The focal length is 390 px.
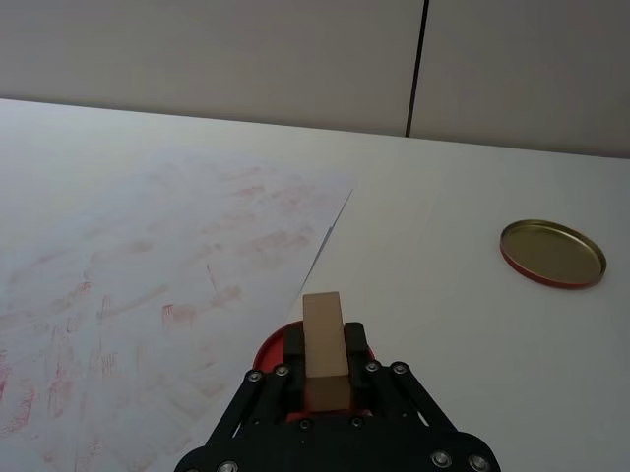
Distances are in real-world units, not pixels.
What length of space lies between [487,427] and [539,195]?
0.727ft

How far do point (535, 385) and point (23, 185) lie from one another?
1.397 feet

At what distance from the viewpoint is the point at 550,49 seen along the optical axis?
1.095 feet

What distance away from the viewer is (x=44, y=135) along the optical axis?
0.426 meters

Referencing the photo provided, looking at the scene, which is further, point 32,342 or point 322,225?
point 322,225

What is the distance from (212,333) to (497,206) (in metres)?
0.244

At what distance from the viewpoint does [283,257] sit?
27.4cm

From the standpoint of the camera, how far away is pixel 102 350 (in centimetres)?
21.7

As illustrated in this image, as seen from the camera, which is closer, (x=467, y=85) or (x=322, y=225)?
(x=322, y=225)

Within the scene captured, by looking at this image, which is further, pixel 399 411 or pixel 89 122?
pixel 89 122

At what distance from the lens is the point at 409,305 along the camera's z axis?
0.242m

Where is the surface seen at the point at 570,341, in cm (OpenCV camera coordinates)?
(14.8, 6.1, 22.1)

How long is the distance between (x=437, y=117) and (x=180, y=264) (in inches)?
11.44

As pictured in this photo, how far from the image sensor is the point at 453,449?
3.88 inches

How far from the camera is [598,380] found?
8.00 inches

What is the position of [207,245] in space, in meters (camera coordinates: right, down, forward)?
(-0.078, 0.007, 0.285)

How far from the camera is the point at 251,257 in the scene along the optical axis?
27.4 centimetres

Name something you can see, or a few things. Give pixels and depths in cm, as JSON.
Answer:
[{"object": "stamp", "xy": [324, 346], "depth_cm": 16.4}]
